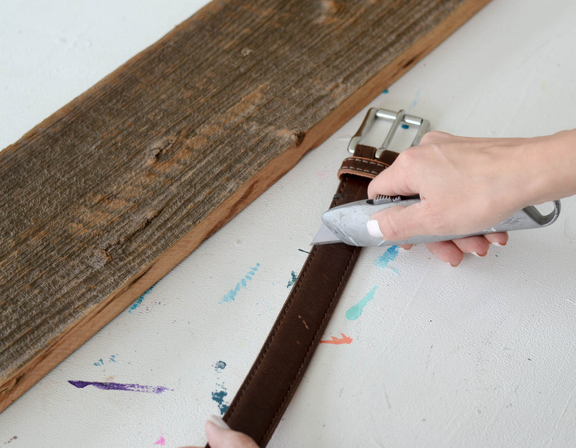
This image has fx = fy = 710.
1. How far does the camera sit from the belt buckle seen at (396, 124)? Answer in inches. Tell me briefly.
It's about 19.4 in away.
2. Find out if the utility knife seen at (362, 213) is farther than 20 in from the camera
no
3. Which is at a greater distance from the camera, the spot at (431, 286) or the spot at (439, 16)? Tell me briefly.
The spot at (439, 16) is the farther one.
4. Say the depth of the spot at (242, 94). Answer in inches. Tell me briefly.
19.4 in, roughly.
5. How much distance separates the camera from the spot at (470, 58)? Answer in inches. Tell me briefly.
21.6 in from the camera.
